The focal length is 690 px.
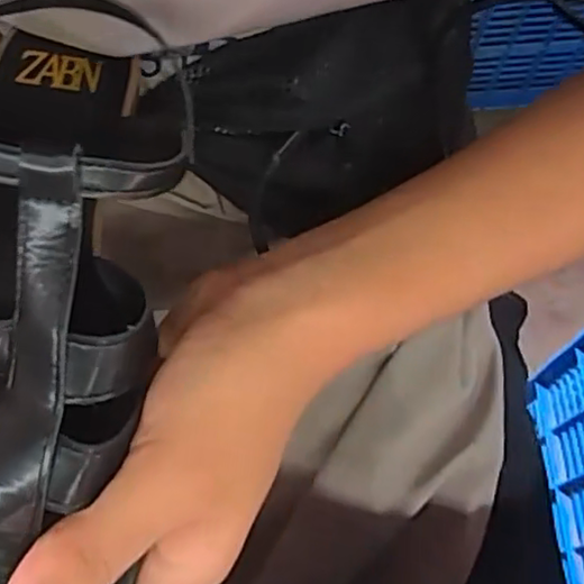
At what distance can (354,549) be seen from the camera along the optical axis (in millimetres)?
367

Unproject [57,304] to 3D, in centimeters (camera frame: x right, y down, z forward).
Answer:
(-7.3, 0.4, 20.8)

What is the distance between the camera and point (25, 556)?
21.2 centimetres

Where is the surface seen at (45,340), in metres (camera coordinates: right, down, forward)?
(-0.078, 0.015, 0.212)

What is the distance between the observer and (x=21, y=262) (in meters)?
0.212

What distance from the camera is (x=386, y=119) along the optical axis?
320 mm

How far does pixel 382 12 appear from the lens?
301mm

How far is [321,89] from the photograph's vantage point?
0.303 metres

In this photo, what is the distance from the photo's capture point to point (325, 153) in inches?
12.41

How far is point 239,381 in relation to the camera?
22.2 cm

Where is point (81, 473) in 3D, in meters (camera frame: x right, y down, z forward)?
(-0.064, 0.052, 0.210)

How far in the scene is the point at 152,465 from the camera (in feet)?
0.697
